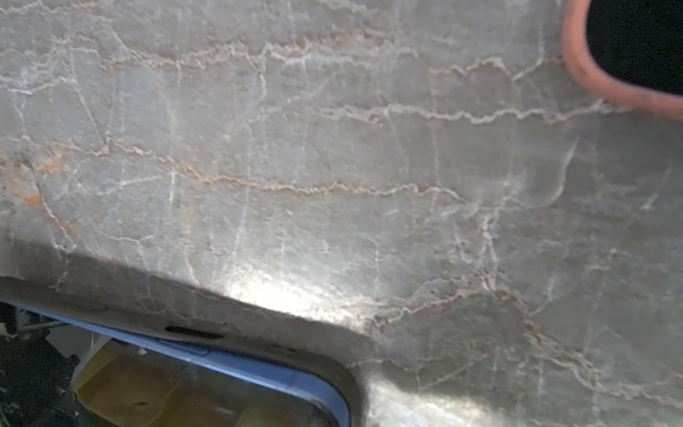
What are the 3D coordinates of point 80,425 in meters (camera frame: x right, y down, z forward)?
(-0.098, 0.075, 0.139)

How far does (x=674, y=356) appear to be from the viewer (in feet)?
0.281

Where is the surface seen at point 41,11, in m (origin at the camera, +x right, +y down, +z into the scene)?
(-0.090, -0.056, 0.120)

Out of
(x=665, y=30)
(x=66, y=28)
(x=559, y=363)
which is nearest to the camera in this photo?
(x=665, y=30)

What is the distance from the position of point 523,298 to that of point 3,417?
0.198 m

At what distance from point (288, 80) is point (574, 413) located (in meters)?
0.108

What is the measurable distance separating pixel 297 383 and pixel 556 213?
0.075 meters

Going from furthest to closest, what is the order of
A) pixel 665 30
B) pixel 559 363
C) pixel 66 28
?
1. pixel 66 28
2. pixel 559 363
3. pixel 665 30

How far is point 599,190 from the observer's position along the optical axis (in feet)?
0.278

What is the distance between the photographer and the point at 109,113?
0.120 meters

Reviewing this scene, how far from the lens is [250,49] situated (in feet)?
0.337

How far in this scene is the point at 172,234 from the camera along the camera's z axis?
0.121 metres

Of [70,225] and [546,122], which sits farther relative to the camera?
[70,225]

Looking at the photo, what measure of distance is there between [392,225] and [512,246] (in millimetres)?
29

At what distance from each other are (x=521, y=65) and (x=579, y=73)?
0.012 metres

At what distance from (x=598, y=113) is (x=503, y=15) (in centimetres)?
2.8

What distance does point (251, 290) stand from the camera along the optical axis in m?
0.116

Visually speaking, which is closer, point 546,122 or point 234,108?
point 546,122

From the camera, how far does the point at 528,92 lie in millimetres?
86

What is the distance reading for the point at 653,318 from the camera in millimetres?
86

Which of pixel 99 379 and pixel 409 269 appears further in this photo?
pixel 99 379

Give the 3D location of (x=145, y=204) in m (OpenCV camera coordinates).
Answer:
(-0.062, -0.002, 0.122)

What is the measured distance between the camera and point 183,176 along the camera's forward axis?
11.6cm
